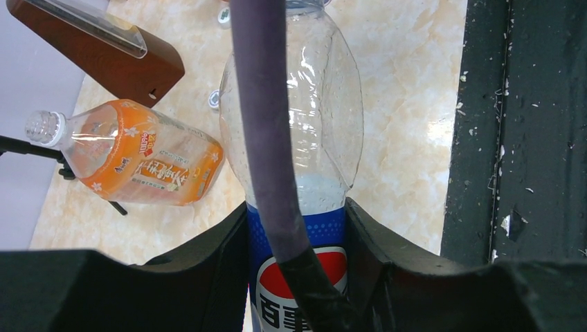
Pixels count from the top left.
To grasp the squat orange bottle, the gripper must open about 101mm.
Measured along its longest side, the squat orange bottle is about 194mm.
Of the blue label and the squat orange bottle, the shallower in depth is the blue label.
